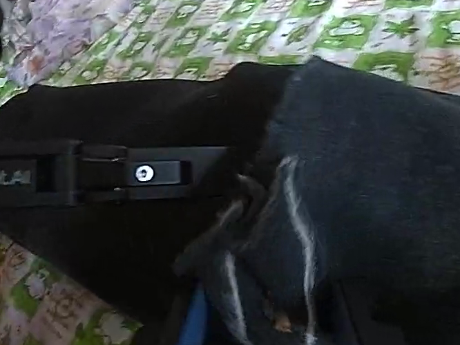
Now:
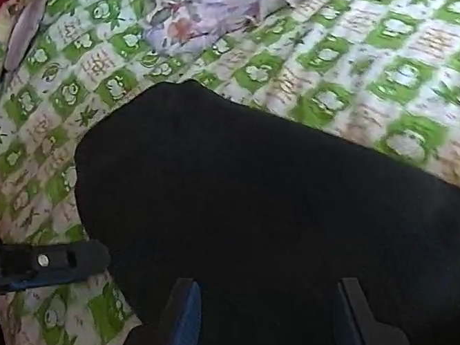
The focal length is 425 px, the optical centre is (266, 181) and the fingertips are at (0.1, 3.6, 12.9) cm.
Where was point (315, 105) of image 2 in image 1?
[128, 78]
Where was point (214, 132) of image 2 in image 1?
[52, 111]
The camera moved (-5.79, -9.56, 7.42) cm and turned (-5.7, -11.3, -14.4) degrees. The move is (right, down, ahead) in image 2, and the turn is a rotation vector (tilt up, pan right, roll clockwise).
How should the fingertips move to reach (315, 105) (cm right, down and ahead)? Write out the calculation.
Match in image 1: (128, 78)
Lens distortion: too large to triangulate
Depth ≈ 29.6 cm
Right of the camera = (x − centre x) × depth ÷ focal length = (315 − 266) × 29.6 ÷ 425 = 3.4 cm
Down from the camera = (y − centre y) × depth ÷ focal length = (105 − 181) × 29.6 ÷ 425 = -5.3 cm
Offset = (right, down, depth) − fingertips = (3.4, -5.3, 29.6) − (0.1, 3.6, 12.9) = (3.3, -8.9, 16.7) cm
Would the fingertips close on that exact spot? no
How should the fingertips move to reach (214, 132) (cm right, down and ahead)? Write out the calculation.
Match in image 1: (52, 111)
Lens distortion: too large to triangulate
Depth ≈ 26.4 cm
Right of the camera = (x − centre x) × depth ÷ focal length = (214 − 266) × 26.4 ÷ 425 = -3.2 cm
Down from the camera = (y − centre y) × depth ÷ focal length = (132 − 181) × 26.4 ÷ 425 = -3.0 cm
Offset = (right, down, depth) − fingertips = (-3.2, -3.0, 26.4) − (0.1, 3.6, 12.9) = (-3.3, -6.6, 13.5) cm
Would the fingertips close on that exact spot? no
